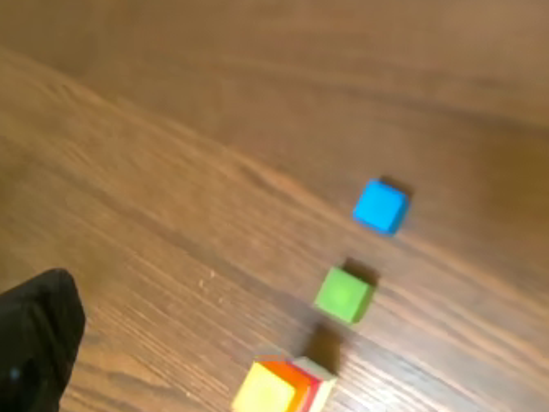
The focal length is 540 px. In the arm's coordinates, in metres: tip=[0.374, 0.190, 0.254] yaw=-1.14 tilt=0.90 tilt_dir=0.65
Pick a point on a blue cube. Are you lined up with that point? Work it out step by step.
Blue cube: at (379, 206)
Going straight down, the gripper lands at: (441, 333)
Gap right in the image ≈ -0.034 m
Gap up in the image ≈ 0.077 m
Image right, in the arm's axes = (cos(yaw), sin(yaw)) = (cos(-1.14), sin(-1.14)) = (0.418, -0.909)
Image up, in the arm's axes = (-sin(yaw), cos(yaw)) = (0.909, 0.418)
Move = gap right × image right + gap up × image up = -0.034 × (0.418, -0.909) + 0.077 × (0.909, 0.418) = (0.056, 0.063) m
Target = tip + move = (0.374, 0.190) + (0.056, 0.063) = (0.430, 0.253) m
Distance to move = √(0.056² + 0.063²) = 0.084 m
Lined up (within 0.02 m)? 0.084 ≥ 0.02, so no
